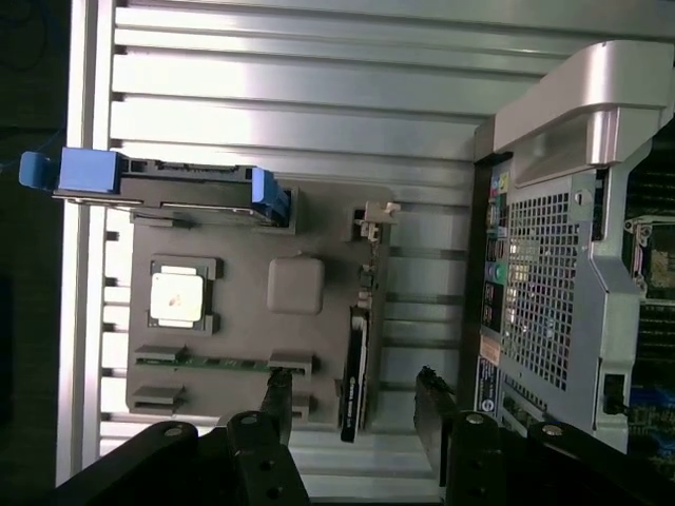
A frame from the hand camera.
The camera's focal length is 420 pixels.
If you stretched a string from the spot at (27, 28) straight to the spot at (385, 412), how long would it be?
1: 149cm
2: 226cm

1: 149cm

Which is more close to camera, the spot at (280, 72) or the spot at (47, 265)?
1: the spot at (47, 265)
2: the spot at (280, 72)

2: the spot at (280, 72)

I need to know which of the spot at (596, 290) and the spot at (362, 328) is farther from the camera.
1: the spot at (362, 328)
2: the spot at (596, 290)

1: the spot at (362, 328)

Work out how far the spot at (596, 290) is from the spot at (280, 366).
1: 38cm
2: 23cm

2: 23cm

Is the distance from the camera to the spot at (385, 412) smaller than the distance from the camera to the spot at (27, 28)?
1: No
2: Yes

2: Yes

Compute the depth of the spot at (280, 366) in camera coordinates.
1: 154cm
2: 72cm
3: 34cm

3: 34cm

Give the 3D distance separating the spot at (362, 328) and the spot at (47, 265).
1: 248cm
2: 127cm

2: 127cm

